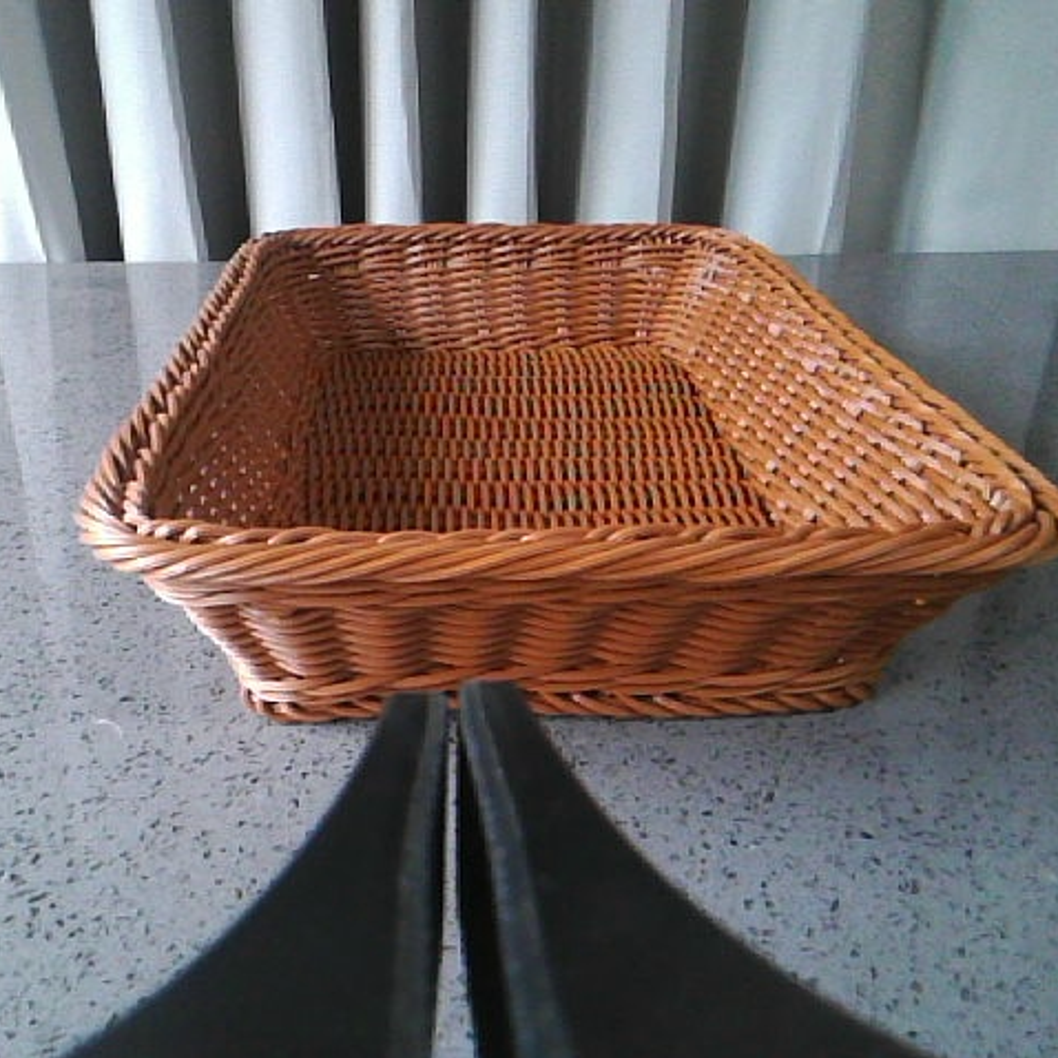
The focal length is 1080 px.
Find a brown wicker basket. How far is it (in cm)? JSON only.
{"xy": [574, 556], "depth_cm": 24.4}
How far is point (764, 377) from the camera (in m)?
0.432
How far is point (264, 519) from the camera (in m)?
0.364
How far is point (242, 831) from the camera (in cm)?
25.9
